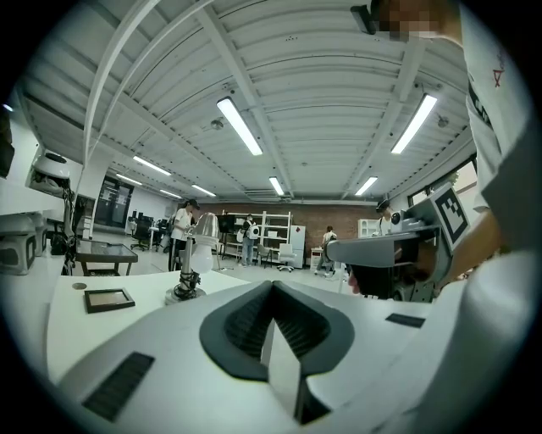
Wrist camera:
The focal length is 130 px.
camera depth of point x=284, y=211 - 5.05 metres
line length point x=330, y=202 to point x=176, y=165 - 5.62 metres
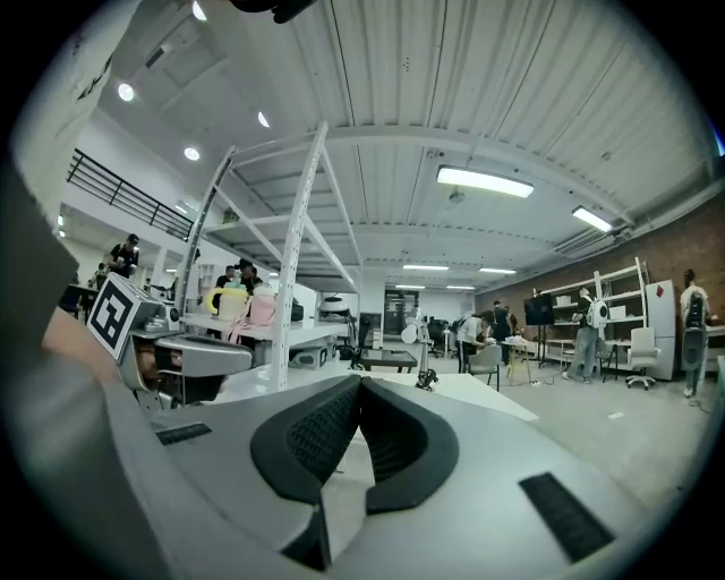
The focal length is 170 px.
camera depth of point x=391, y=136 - 1.24 metres
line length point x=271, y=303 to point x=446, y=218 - 3.14 metres
